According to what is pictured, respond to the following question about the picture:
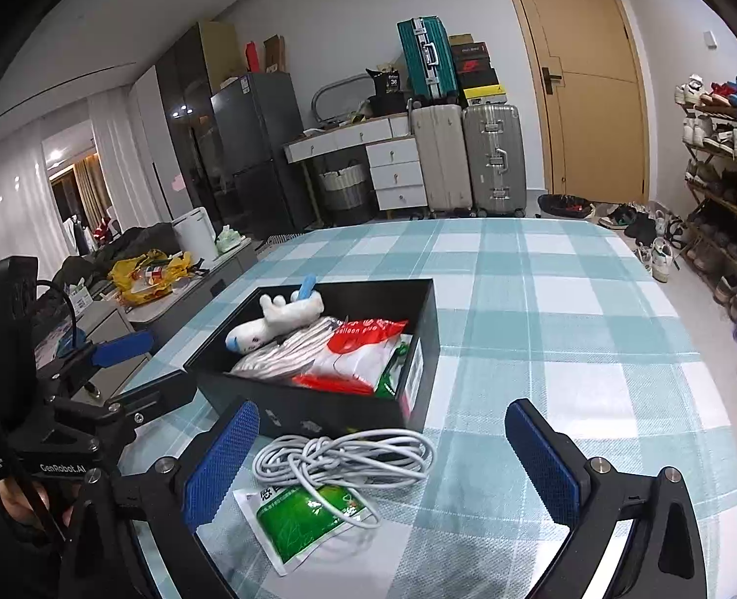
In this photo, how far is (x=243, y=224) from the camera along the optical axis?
106.44 inches

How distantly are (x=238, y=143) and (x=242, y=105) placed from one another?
0.340 meters

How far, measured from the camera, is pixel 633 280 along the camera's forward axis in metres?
0.275

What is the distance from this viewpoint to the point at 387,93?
159.5 centimetres

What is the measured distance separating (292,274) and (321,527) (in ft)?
1.340

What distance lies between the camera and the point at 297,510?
0.485 ft

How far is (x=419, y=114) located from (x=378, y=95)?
319mm

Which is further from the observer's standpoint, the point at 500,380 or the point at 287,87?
the point at 287,87

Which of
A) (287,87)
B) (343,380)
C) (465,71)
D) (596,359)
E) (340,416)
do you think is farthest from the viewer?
(287,87)

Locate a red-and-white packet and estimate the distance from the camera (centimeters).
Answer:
(363, 344), 19.7 centimeters

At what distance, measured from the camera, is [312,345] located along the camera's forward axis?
0.225 m

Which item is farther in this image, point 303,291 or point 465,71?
point 465,71

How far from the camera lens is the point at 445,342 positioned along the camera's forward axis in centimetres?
27.2

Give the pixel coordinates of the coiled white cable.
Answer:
[341, 462]

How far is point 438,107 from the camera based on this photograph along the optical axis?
1.503 metres

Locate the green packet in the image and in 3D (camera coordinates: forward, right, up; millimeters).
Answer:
(300, 525), at (140, -43, -135)

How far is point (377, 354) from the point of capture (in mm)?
194

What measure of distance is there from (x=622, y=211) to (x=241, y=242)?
207.6cm

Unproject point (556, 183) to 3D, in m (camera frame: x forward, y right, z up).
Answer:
(1.842, 1.407, 0.908)

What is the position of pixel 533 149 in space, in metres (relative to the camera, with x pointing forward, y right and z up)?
(1.777, 1.195, 1.132)
